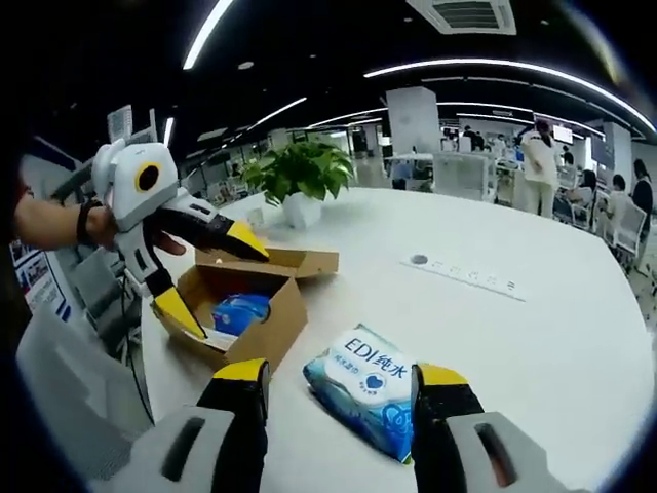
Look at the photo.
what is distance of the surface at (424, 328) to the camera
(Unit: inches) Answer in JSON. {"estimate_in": 11.8}
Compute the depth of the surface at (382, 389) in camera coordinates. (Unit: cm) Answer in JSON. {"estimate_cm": 16.6}
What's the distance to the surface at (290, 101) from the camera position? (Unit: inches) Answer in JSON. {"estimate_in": 166.3}
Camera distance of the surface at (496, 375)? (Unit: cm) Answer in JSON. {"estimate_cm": 19.8}
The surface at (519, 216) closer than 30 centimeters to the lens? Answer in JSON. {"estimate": false}
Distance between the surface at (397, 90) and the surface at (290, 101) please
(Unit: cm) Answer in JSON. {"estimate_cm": 276.8}
